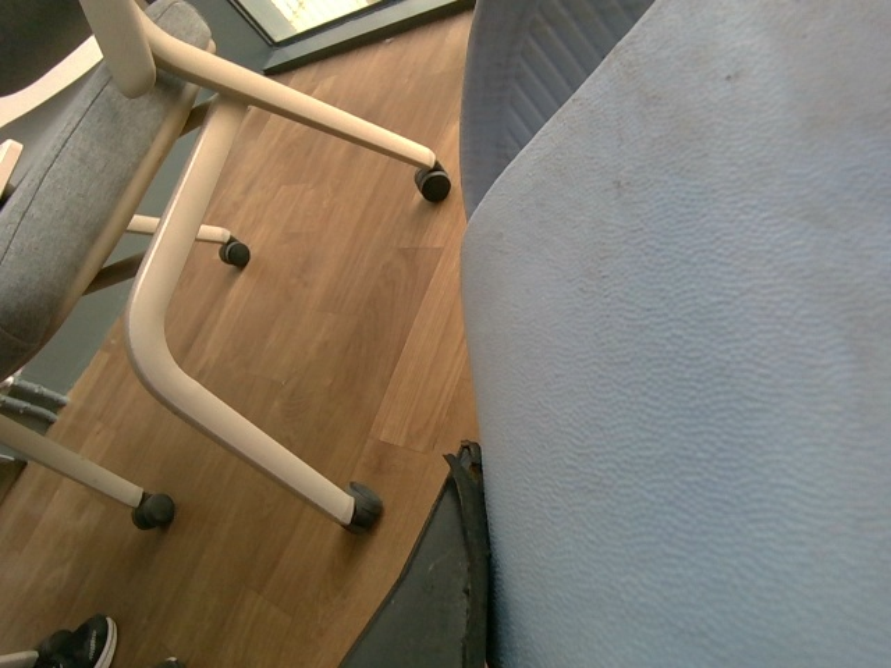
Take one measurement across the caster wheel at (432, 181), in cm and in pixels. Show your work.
Real size ~ 5.3 cm
Endpoints: (426, 169), (441, 199)
Size in pixels = sqrt((441 - 426)**2 + (199 - 169)**2) = 34 px
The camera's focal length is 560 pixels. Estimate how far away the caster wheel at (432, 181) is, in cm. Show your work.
Depth = focal length * real size / size in pixels = 560 * 5.3 / 34 = 87.3 cm
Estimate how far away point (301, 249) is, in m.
1.10
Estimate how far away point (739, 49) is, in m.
0.06
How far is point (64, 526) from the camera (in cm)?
106.3
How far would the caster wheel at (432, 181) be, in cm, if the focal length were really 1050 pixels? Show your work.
Depth = focal length * real size / size in pixels = 1050 * 5.3 / 34 = 163.7 cm
